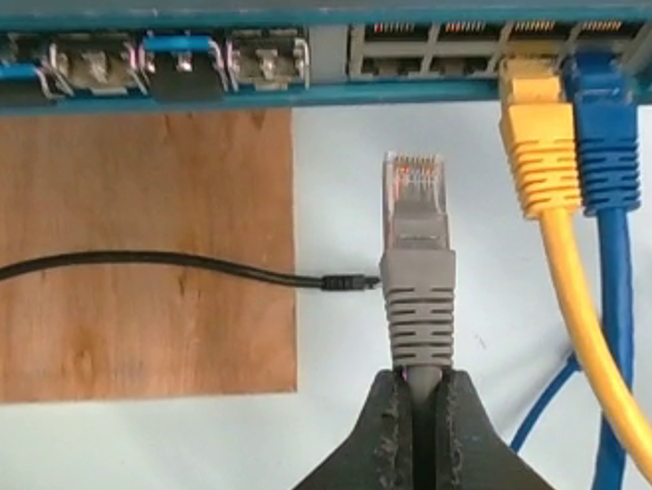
Report the depth value at the spot at pixel x=553, y=395.
Close to 430mm.

Would you say the spot at pixel x=169, y=131 or the spot at pixel x=40, y=66 is farther from the camera?
The spot at pixel x=169, y=131 is more distant.

From this vantage point, how far off is the spot at pixel x=96, y=165?
The spot at pixel x=96, y=165 sits about 441mm away.

Tell me the distance from the viewpoint to the spot at pixel x=165, y=362.
That's 422mm.

The spot at pixel x=524, y=118 is how far from the camera?
Close to 155mm.

Can you measure the spot at pixel x=40, y=66 to the spot at pixel x=524, y=118?
Somewhere around 89mm.

In three-dimensional space, how far apart are the spot at pixel x=96, y=165 and the spot at pixel x=343, y=328?
~160mm

